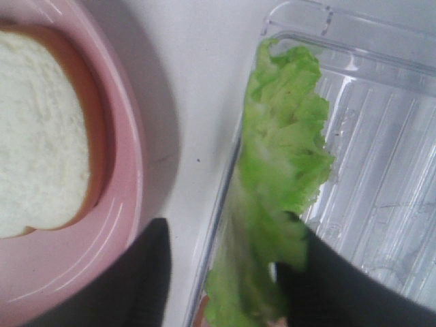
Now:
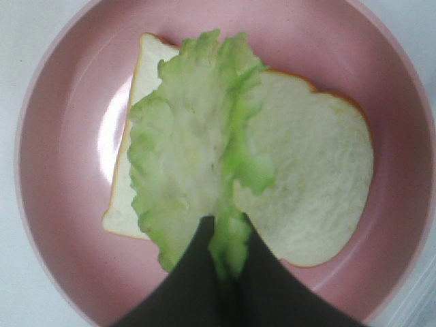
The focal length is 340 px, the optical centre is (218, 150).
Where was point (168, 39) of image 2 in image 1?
out of view
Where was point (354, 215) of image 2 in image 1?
[81, 162]
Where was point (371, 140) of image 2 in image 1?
[68, 73]
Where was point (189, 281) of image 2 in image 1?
on the gripper
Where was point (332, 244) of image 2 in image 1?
[72, 198]
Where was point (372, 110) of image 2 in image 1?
[72, 36]
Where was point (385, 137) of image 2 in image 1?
[96, 66]
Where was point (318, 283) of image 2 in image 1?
[101, 238]
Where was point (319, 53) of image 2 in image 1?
out of view
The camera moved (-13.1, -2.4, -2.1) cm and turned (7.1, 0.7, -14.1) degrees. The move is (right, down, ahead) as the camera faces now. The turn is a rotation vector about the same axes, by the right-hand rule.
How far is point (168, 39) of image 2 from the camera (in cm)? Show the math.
Same point in image 1: out of view, so can't triangulate
Depth by eye: about 18.2 cm
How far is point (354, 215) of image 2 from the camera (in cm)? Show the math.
Same point in image 1: (81, 162)
Lens distortion: small
With the camera's turn undone = (81, 162) rotated by (-7.1, -0.7, 14.1) degrees = (71, 169)
Parallax in x = 71 - 354 = -283 px
Pixels from centre = 71 - 218 = -147 px
Depth = (focal length * move right - pixels from centre * move ahead) / parallax = (340 * (-13.1) - (-147) * (-2.1)) / (-283) = (-4454 - 308.7) / (-283) = -4762.7 / (-283) = 16.8 cm
